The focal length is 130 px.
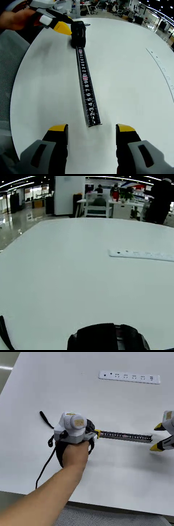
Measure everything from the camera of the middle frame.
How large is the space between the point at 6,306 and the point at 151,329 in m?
0.284

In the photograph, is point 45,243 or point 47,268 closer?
point 47,268

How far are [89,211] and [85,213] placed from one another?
3.59 inches

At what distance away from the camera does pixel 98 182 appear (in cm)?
552.9

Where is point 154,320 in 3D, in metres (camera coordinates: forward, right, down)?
(0.196, 0.116, 0.097)

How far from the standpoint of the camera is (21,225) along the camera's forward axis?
4.141 m

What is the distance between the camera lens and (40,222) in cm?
84.3

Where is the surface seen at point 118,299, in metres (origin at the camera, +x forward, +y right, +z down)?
(0.245, 0.060, 0.070)

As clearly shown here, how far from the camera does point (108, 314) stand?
0.703 feet

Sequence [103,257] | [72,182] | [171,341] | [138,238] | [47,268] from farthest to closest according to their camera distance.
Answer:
[72,182] > [138,238] > [103,257] > [47,268] > [171,341]

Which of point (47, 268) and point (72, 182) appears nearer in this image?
point (47, 268)

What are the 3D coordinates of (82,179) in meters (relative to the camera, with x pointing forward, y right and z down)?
(4.417, -0.341, -3.182)

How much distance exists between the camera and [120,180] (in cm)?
539.9

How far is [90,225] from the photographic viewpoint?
0.701 m

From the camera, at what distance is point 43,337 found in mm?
180

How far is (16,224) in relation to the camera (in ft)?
14.238

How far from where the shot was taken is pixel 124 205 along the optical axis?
2.835m

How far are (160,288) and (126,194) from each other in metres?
3.348

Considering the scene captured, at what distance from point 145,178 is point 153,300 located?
22.664ft

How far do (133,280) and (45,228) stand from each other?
574mm

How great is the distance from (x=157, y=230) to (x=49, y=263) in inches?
25.81

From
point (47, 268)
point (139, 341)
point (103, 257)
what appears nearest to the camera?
point (139, 341)
